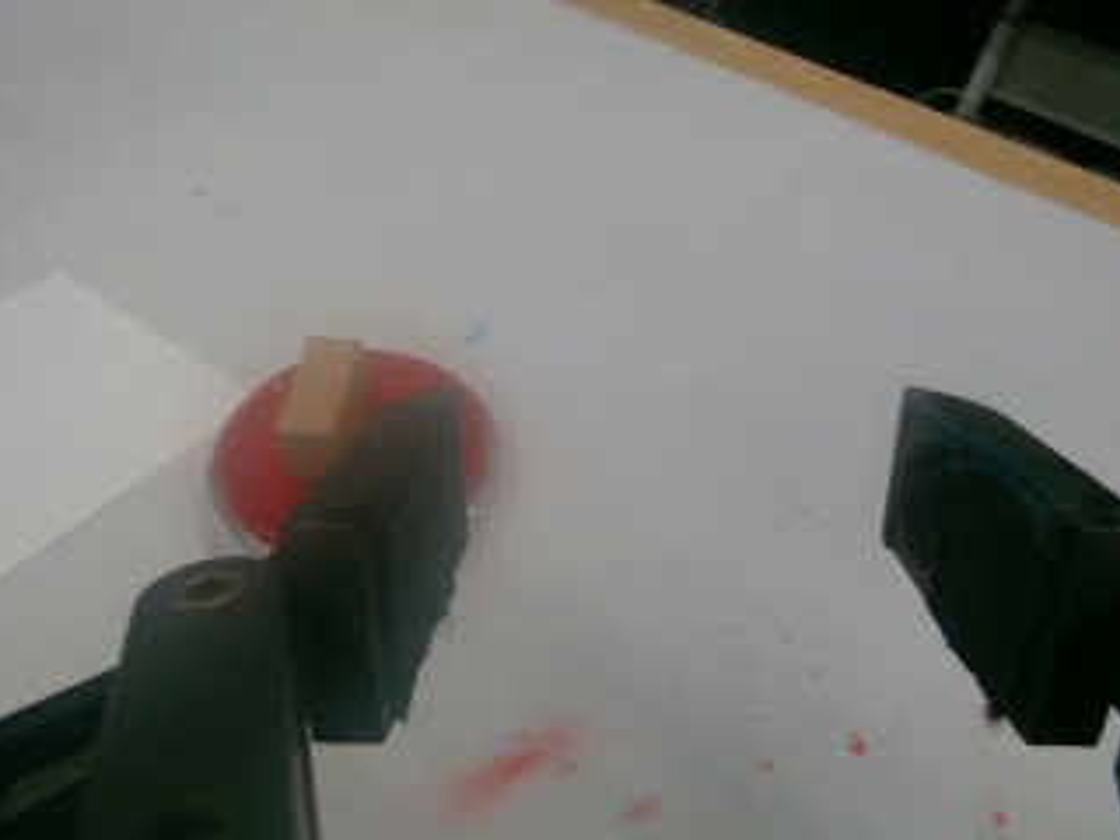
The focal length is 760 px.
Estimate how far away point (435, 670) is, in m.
0.195
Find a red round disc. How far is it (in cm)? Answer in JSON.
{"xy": [260, 488], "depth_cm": 20.8}
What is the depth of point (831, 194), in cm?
37.1
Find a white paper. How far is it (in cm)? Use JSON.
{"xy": [43, 400], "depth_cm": 23.6}
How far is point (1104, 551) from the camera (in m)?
0.068
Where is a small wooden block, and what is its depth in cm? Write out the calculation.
Location: (316, 418)
Edges: (297, 472), (348, 341)
Apparent span = sqrt((348 - 297)^2 + (472 - 341)^2) = 141 px
Real span: about 3.8 cm
Depth = focal length * real span / apparent span = 760 * 3.8 / 141 = 20.5 cm
